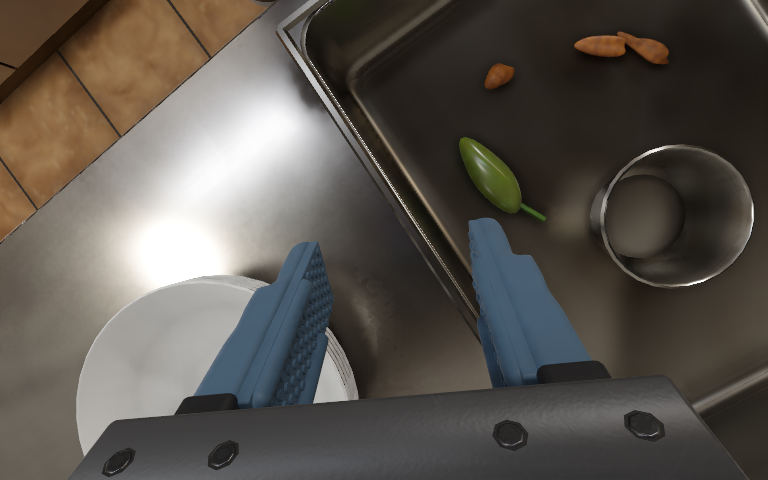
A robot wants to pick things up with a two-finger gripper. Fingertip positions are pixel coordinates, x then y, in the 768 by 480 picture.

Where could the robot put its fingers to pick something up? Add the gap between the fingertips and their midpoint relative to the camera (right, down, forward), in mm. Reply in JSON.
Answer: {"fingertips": [[632, 284], [643, 146]], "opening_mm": 90, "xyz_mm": [166, -15, 259]}

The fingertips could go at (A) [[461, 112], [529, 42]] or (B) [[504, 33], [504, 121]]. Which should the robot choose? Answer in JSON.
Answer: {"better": "B", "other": "slips"}

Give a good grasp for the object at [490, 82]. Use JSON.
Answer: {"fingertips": [[473, 66], [524, 90]]}

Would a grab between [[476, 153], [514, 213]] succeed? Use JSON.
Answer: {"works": false, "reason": "too_narrow"}

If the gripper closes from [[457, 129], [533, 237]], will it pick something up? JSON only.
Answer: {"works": true}

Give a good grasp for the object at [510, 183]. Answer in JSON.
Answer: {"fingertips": [[465, 203], [524, 164]]}

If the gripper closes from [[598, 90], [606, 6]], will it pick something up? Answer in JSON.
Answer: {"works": true}

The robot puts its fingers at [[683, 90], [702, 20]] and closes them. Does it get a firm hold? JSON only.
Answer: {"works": false, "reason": "misses"}

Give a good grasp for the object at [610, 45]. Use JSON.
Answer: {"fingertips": [[613, 80], [624, 18]]}

